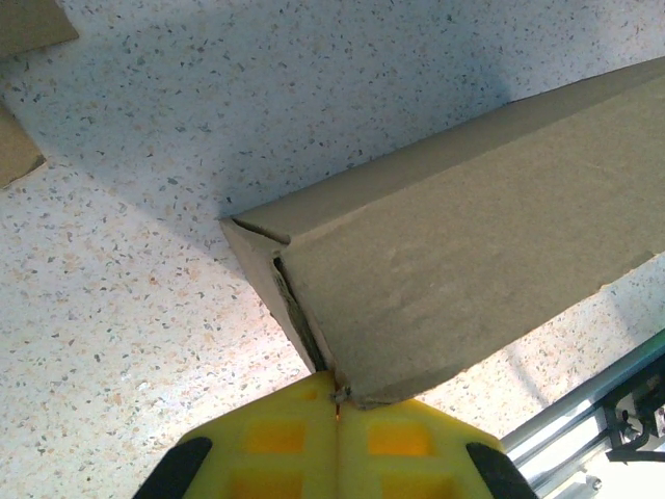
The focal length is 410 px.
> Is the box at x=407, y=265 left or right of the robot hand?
I'd say right.
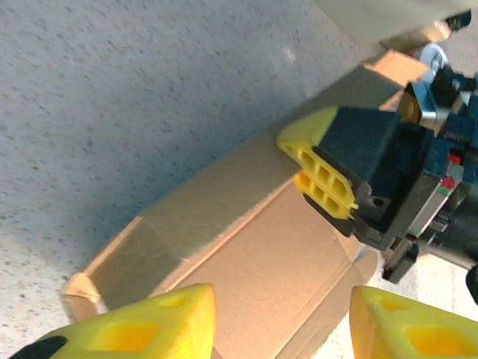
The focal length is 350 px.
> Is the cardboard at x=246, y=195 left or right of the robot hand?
I'd say left.
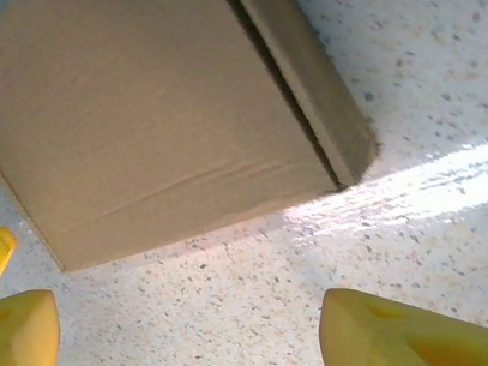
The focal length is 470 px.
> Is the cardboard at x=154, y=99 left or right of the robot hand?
I'd say left.
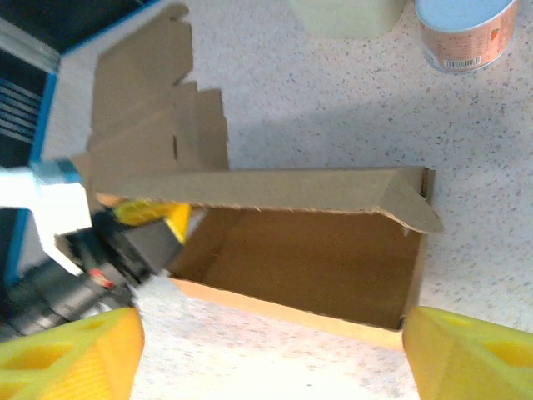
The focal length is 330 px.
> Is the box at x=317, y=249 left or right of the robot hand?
I'd say right.
